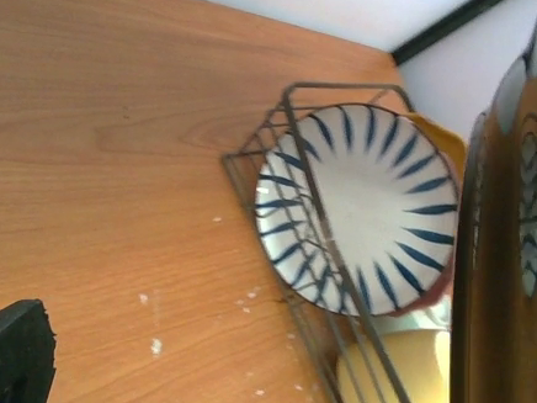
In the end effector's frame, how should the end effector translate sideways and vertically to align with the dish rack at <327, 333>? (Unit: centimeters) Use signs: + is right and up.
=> [5.3, -31.6]
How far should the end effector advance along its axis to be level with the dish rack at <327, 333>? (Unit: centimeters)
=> 31.3
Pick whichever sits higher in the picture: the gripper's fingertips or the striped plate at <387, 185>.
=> the striped plate at <387, 185>
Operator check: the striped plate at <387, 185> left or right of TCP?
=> right
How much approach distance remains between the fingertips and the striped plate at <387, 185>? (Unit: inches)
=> 12.9
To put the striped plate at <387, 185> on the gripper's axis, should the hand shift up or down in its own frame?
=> down
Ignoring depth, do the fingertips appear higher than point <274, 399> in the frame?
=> yes
